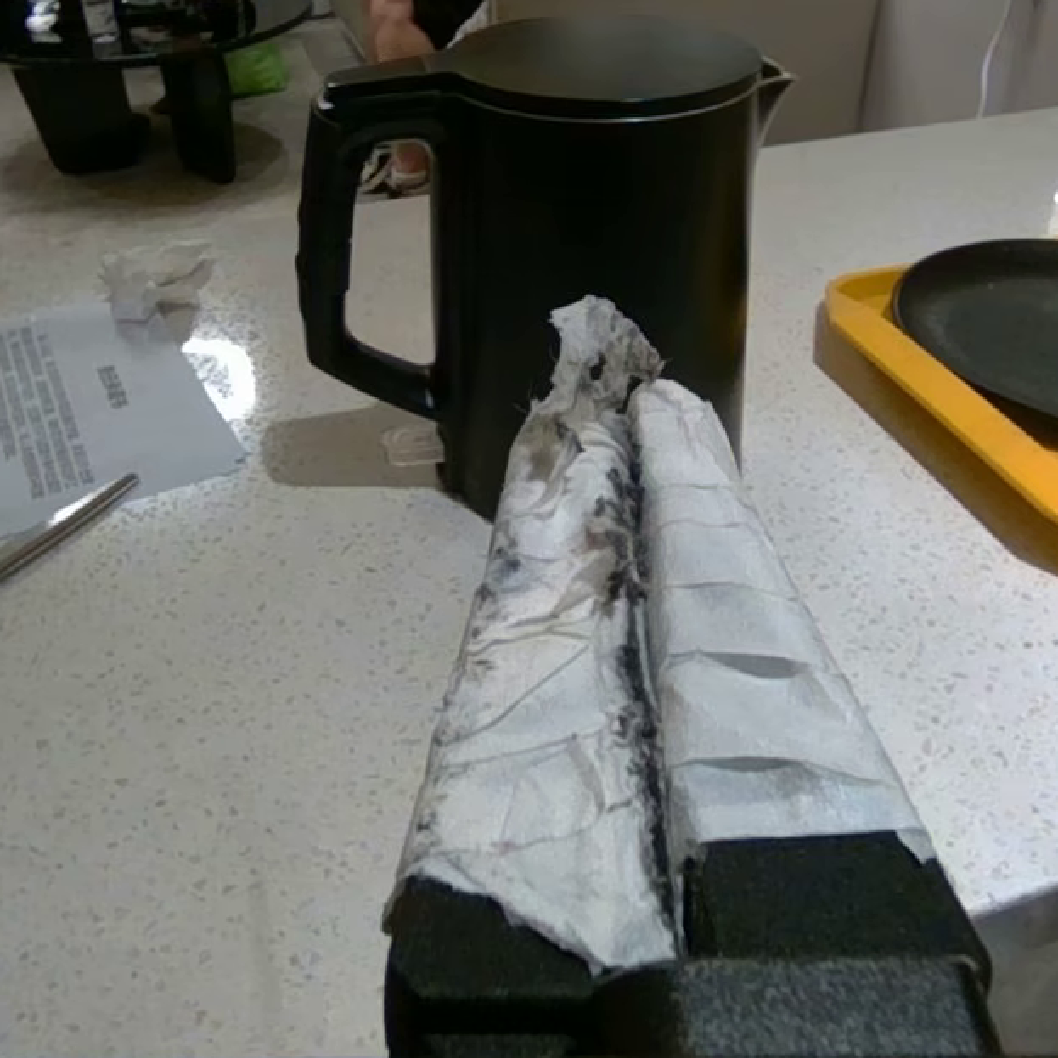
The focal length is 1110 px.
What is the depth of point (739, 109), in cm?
39.4
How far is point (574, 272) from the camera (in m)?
0.406
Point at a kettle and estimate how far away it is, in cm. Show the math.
Position in the image: (583, 230)
Edge pixels: (297, 226), (748, 292)
Apparent size = sqrt((748 - 297)**2 + (292 - 226)**2) = 456 px
Physical size ~ 17.8 cm
Depth = focal length * physical size / apparent size = 1110 * 17.8 / 456 = 43.3 cm
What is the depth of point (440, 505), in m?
0.497
